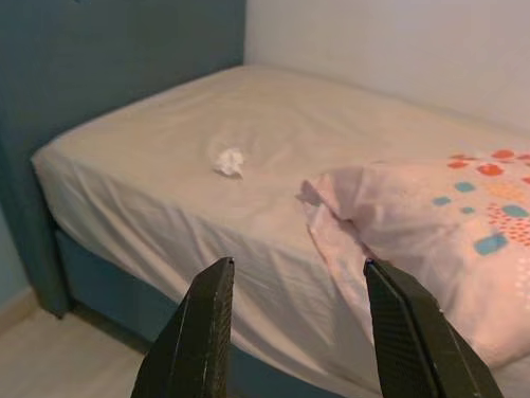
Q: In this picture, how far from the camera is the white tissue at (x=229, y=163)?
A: Approximately 80.1 centimetres.
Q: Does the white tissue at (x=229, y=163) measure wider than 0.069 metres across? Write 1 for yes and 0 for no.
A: 0
